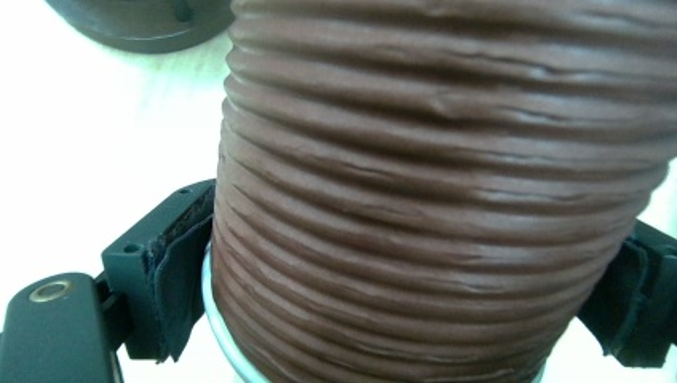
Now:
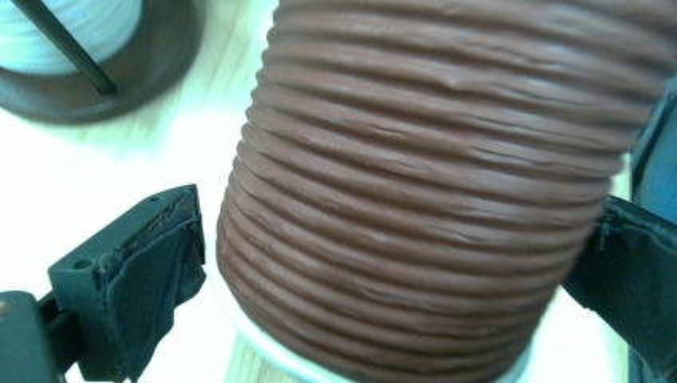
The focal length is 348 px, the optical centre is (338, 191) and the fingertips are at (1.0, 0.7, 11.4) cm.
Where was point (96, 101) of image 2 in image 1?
[173, 28]
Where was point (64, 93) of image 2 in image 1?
[143, 18]
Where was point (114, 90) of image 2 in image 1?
[190, 16]
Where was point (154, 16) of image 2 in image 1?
out of view
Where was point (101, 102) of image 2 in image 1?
[177, 31]
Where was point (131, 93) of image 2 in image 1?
[206, 21]
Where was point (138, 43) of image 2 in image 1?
out of view
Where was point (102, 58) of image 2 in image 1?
out of view
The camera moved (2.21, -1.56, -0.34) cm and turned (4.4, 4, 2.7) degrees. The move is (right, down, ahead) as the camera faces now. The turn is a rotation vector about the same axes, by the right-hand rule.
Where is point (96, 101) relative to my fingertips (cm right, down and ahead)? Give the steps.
In image 1: (173, 28)
Lens distortion: small
With the camera's turn undone = (173, 28) rotated by (-4.4, -4, -2.7) degrees = (141, 63)
Shift in x = 141 − 96 = 45 px
Pixels from centre = 141 − 338 = -197 px
Depth = (focal length × move right − pixels from centre × move ahead) / shift = (348 × 2.21 − (-197) × (-0.34)) / 45 = (769.08 − 66.98) / 45 = 702.1 / 45 = 15.6 cm
Right of the camera ≈ -11.0 cm
Down from the camera ≈ -4.1 cm
From the fingertips = (right, down, depth) − fingertips = (-11.0, -4.1, 15.6) − (1.0, 0.7, 11.4) = (-12.0, -4.8, 4.2) cm
If I closed now, would that point be between the fingertips? no
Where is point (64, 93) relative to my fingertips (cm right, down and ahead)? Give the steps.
In image 1: (143, 18)
Lens distortion: small
With the camera's turn undone = (143, 18) rotated by (-4.4, -4, -2.7) degrees = (110, 53)
Shift in x = 110 − 64 = 46 px
Pixels from centre = 110 − 338 = -228 px
Depth = (focal length × move right − pixels from centre × move ahead) / shift = (348 × 2.21 − (-228) × (-0.34)) / 46 = (769.08 − 77.52) / 46 = 691.56 / 46 = 15.0 cm
Right of the camera ≈ -12.0 cm
Down from the camera ≈ -4.3 cm
From the fingertips = (right, down, depth) − fingertips = (-12.0, -4.3, 15.0) − (1.0, 0.7, 11.4) = (-13.0, -5.0, 3.6) cm
If I closed now, would that point be between the fingertips? no
